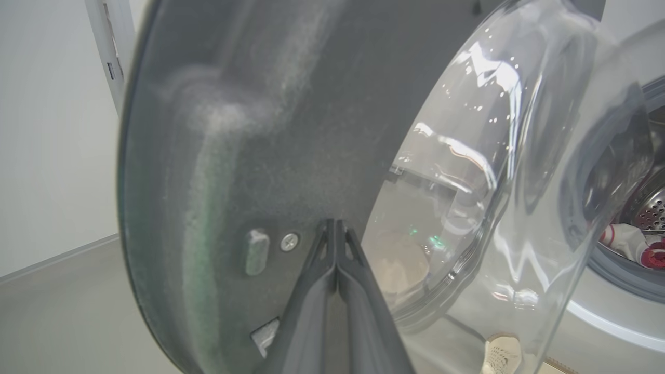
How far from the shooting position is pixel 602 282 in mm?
354

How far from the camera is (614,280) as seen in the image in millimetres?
343

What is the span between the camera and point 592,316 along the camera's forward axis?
36.6cm

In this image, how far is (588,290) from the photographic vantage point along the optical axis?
0.367 m
